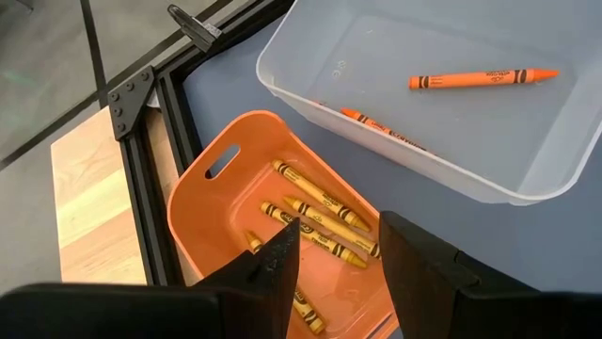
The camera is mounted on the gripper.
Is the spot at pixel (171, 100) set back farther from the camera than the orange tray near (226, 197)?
yes
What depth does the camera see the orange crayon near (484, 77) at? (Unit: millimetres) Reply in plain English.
The camera is 211 mm from the orange crayon near (484, 77).
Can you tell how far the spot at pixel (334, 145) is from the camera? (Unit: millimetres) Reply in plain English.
Looks like 246 mm.
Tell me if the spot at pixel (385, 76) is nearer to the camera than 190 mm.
no
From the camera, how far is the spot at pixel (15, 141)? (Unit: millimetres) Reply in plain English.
That's 1954 mm.
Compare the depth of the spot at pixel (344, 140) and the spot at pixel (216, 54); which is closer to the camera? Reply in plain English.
It's the spot at pixel (344, 140).
